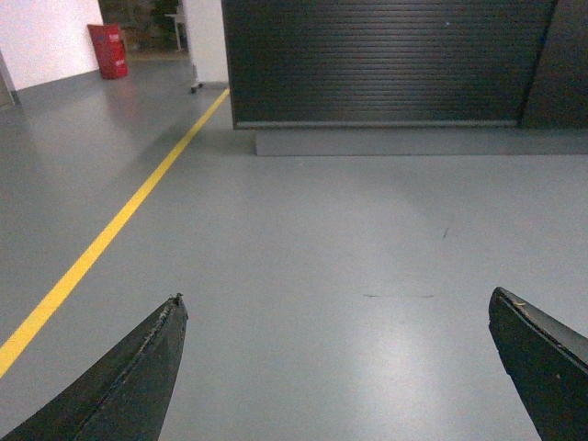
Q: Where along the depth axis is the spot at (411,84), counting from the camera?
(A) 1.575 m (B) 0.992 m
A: A
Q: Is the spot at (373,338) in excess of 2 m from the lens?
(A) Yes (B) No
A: B
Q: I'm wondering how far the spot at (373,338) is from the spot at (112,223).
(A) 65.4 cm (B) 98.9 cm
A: B
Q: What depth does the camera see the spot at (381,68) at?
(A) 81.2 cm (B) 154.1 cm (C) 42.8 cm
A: B
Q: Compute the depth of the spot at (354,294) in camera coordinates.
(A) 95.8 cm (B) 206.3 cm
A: A
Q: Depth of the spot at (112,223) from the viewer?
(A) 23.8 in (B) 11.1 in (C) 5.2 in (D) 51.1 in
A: D
